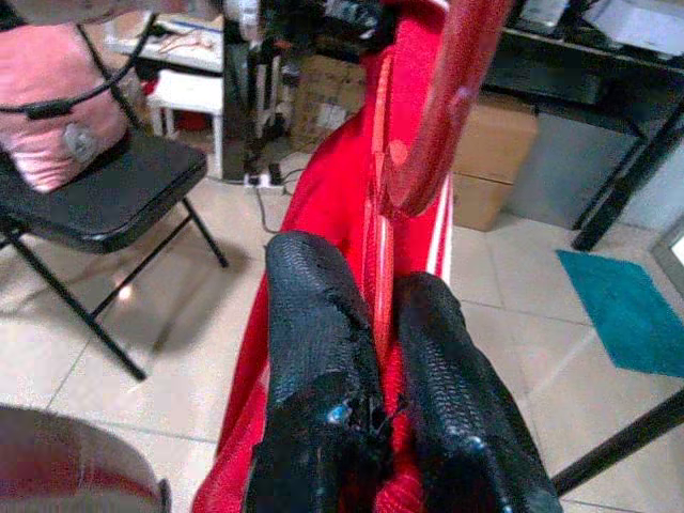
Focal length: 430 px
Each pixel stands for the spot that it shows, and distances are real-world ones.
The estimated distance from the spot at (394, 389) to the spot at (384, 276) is 2 cm.
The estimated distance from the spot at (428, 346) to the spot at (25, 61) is 100 cm.
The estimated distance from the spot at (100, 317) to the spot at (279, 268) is 123 cm.
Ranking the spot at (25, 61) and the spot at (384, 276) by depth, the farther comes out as the spot at (25, 61).
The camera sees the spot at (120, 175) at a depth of 91 cm.
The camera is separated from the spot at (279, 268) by 8 cm.
